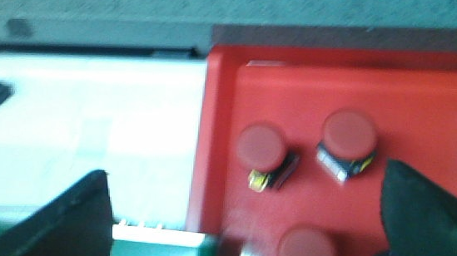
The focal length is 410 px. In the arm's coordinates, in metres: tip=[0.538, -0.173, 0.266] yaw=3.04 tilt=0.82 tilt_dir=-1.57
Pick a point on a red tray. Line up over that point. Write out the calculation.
Red tray: pixel (439, 106)
Spot straight below the gripper: (283, 246)
Offset right in the picture: about 0.137 m
Offset up in the picture: about 0.113 m
Picture right, in the arm's axes = (cos(yaw), sin(yaw)) = (cos(3.04), sin(3.04)) = (-0.995, 0.101)
Picture up, in the arm's axes = (-sin(yaw), cos(yaw)) = (-0.101, -0.995)
Move = offset right * picture right + offset up * picture up = 0.137 * (-0.995, 0.101) + 0.113 * (-0.101, -0.995) = (-0.148, -0.099) m
Goal = tip + move = (0.538, -0.173) + (-0.148, -0.099) = (0.390, -0.272) m
Distance to move = sqrt((-0.148)^2 + (-0.099)^2) = 0.178 m
Lined up before moving (within 0.02 m)? 0.178 >= 0.02, so no
